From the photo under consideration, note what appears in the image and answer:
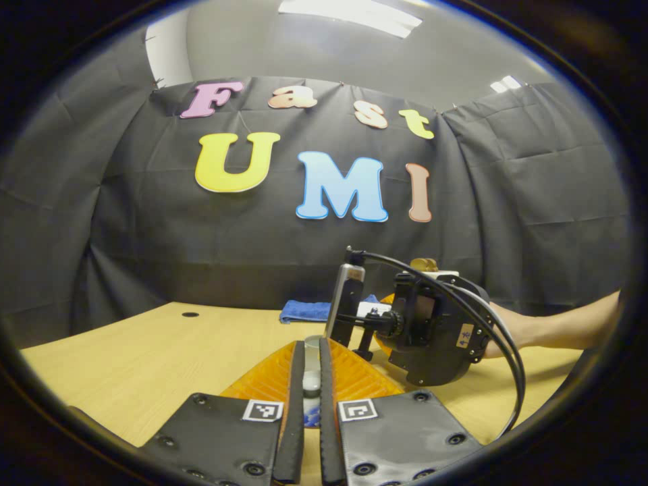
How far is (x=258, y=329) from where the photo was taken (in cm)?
58.0

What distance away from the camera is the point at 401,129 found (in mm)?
1075

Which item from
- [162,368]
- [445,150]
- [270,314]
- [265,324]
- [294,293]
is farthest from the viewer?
[445,150]

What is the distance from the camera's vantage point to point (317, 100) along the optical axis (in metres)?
0.981

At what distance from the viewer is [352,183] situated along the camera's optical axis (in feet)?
3.054

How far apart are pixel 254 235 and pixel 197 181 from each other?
387 millimetres

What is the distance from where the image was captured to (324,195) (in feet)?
2.935

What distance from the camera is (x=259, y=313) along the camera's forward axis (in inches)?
29.84

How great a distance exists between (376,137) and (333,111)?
0.290 metres

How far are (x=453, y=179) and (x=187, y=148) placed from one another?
1.451 metres

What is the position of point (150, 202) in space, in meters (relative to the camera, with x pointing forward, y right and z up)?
(0.711, -0.763, 0.217)

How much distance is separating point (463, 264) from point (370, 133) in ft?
3.119

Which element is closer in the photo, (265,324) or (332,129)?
(265,324)

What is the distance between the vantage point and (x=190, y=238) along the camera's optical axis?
74.9 cm

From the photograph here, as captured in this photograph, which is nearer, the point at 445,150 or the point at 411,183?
the point at 411,183

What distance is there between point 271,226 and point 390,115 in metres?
1.072

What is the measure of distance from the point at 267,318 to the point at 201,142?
0.944 meters

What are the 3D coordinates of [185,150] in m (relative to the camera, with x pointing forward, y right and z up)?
(0.778, -0.639, 0.507)

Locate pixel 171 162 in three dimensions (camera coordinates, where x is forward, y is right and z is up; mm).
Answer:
(754, -698, 440)

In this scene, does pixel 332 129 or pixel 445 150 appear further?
pixel 445 150

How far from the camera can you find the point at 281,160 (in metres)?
0.877

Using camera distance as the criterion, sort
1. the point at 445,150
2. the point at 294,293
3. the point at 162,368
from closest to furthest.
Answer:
the point at 162,368 → the point at 294,293 → the point at 445,150

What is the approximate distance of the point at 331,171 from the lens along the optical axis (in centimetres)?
91.9
